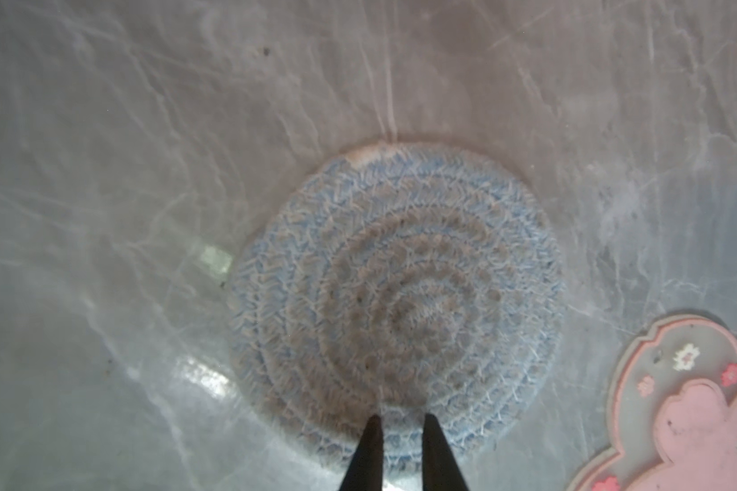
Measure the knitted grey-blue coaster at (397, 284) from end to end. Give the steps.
Real span ~ 10.8 cm
Edge pixels: (290, 436), (517, 180)
Span in the image = sqrt((517 - 290)**2 + (436 - 180)**2) = 342 px
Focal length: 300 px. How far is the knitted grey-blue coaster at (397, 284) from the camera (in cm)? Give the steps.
Depth = focal length * real span / span in the image = 300 * 10.8 / 342 = 9.5 cm
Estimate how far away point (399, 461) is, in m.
0.103
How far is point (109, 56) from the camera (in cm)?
7.4
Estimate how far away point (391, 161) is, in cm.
9.0
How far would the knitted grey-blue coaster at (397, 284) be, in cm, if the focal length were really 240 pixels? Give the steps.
Depth = focal length * real span / span in the image = 240 * 10.8 / 342 = 7.6 cm
